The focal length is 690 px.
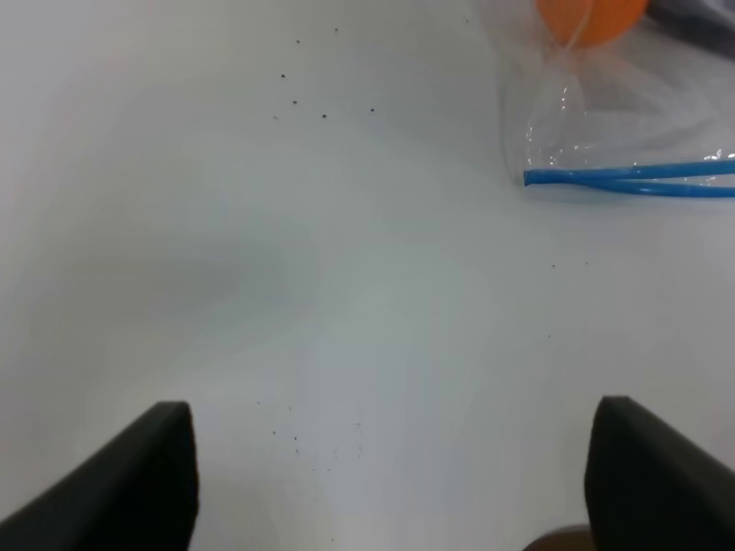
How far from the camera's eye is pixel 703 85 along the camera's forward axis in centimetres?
50.3

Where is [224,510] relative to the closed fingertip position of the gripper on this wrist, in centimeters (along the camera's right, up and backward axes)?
(-8.1, -8.9, -23.9)

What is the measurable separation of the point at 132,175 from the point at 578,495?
1.070ft

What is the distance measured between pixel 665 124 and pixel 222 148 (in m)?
0.303

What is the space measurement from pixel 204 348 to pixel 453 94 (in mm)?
241

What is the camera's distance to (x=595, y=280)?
42.8 centimetres

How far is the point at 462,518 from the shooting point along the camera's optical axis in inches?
14.54

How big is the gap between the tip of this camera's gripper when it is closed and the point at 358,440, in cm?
26.3

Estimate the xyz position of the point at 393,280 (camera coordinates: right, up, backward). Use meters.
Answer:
(0.012, 0.000, -0.420)

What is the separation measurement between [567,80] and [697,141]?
98mm

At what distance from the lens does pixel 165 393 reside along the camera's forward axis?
0.384 m

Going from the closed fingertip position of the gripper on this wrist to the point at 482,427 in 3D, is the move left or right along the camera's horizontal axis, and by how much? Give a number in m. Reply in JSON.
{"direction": "right", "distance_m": 0.057}

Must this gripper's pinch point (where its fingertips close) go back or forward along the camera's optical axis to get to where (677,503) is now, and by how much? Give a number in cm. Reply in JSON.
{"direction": "back", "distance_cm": 2.6}

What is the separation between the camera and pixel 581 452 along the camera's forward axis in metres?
0.387

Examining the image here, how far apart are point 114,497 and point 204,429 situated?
0.292 m

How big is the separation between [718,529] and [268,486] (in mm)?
308

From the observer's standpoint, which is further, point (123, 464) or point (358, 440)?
point (358, 440)

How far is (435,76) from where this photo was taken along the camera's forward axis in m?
0.489

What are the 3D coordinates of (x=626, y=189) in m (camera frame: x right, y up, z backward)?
(0.165, 0.059, -0.458)

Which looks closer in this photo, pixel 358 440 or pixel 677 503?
pixel 677 503

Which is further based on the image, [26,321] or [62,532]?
[26,321]

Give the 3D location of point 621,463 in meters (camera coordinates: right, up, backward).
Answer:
(0.040, -0.030, -0.115)

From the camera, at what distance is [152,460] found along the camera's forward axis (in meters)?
0.108

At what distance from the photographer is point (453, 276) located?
424 mm

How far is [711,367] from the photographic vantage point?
41.0 centimetres
